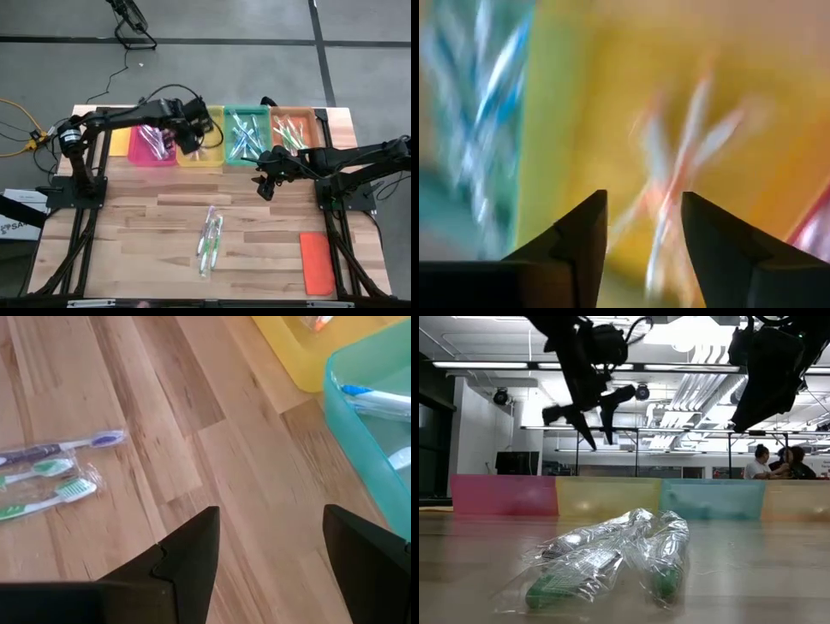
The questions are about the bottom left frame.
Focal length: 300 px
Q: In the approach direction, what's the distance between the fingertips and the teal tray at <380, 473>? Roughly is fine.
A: About 9 centimeters.
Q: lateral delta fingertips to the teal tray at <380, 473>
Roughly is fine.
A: 8 centimeters right.
